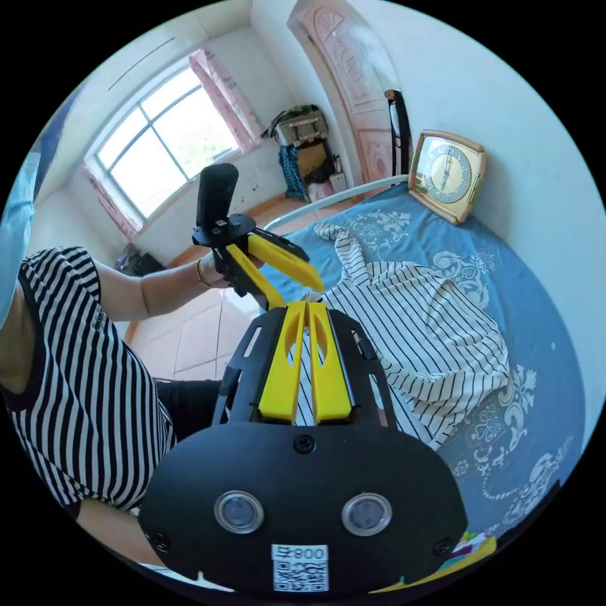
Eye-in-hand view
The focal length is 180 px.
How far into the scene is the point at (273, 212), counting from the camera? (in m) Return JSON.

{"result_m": 2.98}

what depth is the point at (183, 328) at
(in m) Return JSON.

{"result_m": 2.10}

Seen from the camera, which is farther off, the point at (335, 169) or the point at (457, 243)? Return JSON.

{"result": "point at (335, 169)"}

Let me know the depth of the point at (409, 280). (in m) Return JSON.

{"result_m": 0.59}

